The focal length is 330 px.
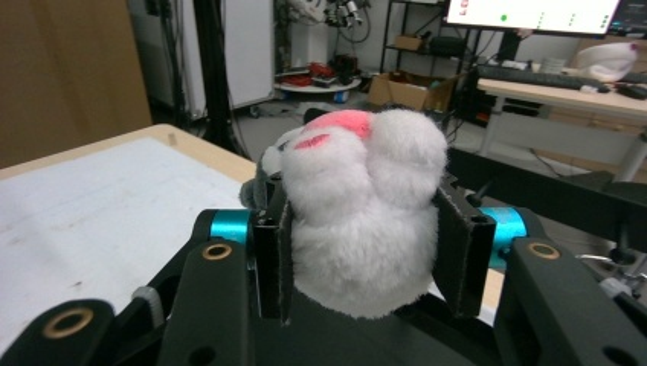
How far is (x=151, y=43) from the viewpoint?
211.1 centimetres

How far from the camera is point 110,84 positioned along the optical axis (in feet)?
5.749

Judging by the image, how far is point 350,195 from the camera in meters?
0.082

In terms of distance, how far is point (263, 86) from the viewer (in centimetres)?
260.9

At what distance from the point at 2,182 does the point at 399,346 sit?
61.0 centimetres

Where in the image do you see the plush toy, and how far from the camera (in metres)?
[366, 221], 0.083 metres

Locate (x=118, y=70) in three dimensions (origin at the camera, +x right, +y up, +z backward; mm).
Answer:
(-1095, 595, -1754)

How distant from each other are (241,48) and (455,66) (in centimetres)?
178.0

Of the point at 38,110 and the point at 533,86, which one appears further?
the point at 38,110

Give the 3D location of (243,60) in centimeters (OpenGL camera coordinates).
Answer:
(-57.6, 87.5, -237.0)

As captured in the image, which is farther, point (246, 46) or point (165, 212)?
point (246, 46)

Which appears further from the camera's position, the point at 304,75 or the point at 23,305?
the point at 304,75

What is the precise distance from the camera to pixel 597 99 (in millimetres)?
1081

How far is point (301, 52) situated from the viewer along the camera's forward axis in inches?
119.31

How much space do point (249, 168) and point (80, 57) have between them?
5.185ft

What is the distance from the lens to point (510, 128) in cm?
160.6

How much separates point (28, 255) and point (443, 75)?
3.088 m

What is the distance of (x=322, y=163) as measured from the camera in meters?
0.084
